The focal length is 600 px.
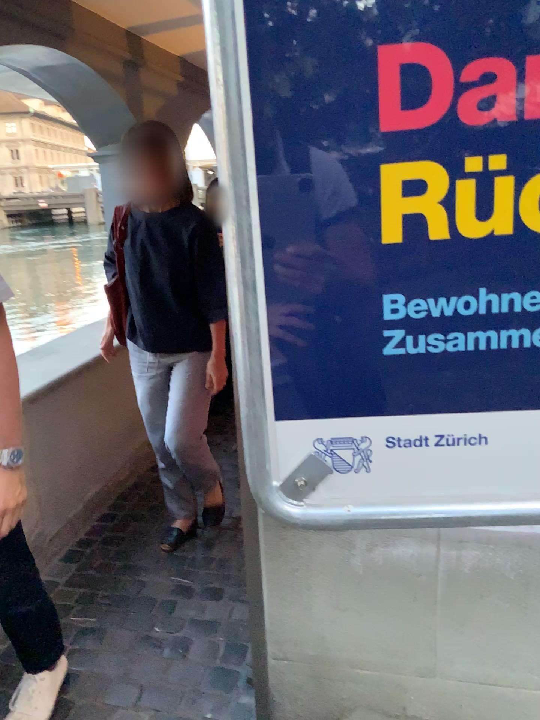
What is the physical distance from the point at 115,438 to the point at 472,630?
1.97 m

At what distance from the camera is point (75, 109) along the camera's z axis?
3076 millimetres

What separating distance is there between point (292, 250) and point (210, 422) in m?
1.78

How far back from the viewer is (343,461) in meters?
0.62

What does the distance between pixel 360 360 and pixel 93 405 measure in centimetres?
223

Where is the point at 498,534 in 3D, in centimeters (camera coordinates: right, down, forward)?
(46, 36, 120)

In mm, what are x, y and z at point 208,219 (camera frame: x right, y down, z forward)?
(-211, -460, 2086)

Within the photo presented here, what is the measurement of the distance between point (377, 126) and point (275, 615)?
3.81 feet

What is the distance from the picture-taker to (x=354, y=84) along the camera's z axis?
1.72 feet

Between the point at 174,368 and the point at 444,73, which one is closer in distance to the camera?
the point at 444,73

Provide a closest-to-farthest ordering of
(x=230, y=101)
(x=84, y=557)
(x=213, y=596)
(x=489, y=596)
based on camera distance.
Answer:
(x=230, y=101)
(x=489, y=596)
(x=213, y=596)
(x=84, y=557)

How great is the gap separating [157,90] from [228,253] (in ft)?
8.40

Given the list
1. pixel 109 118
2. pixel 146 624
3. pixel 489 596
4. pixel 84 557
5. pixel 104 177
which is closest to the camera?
pixel 489 596

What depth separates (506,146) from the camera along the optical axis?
53cm

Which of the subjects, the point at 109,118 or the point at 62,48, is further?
the point at 109,118

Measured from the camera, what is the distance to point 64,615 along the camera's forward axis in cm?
201

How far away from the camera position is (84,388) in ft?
8.43

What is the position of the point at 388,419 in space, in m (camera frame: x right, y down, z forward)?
(0.12, 0.07, 0.61)

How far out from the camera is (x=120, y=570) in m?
2.30

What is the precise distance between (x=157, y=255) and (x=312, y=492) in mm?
1627

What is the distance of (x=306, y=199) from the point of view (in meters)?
0.55

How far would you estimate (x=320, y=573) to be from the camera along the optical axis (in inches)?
51.6

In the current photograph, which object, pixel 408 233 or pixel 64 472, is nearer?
pixel 408 233
